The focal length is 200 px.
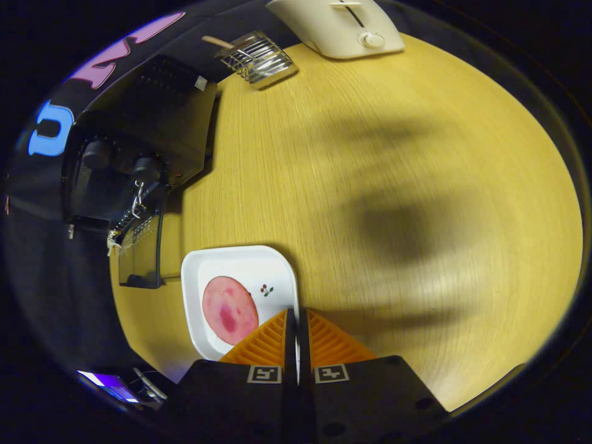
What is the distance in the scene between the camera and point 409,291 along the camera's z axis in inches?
4.61

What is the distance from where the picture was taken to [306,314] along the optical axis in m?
0.128

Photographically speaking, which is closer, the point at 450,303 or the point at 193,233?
the point at 450,303

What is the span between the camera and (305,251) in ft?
0.511

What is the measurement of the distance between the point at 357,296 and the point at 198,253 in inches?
6.33

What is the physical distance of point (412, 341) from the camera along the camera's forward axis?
0.107 m

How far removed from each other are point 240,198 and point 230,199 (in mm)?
14

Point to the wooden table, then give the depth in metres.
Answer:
(391, 185), 0.132 metres

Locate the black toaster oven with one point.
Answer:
[145, 123]

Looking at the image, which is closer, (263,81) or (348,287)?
(348,287)

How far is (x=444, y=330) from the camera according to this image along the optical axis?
9.6 centimetres

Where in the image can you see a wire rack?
[256, 58]

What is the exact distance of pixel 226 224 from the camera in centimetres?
19.6

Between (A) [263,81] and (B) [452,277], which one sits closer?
(B) [452,277]

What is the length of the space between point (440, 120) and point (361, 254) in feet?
0.510

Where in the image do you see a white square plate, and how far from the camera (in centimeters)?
(269,261), 16.6 centimeters

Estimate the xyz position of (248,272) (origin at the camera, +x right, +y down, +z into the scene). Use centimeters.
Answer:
(-4.4, 5.3, 17.4)

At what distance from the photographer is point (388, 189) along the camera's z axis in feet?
0.436

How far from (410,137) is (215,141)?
0.736 feet

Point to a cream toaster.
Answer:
(340,28)

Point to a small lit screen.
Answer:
(111, 385)

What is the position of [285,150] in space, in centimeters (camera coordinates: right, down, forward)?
(-1.0, -7.8, 17.6)

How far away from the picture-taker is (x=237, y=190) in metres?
0.196
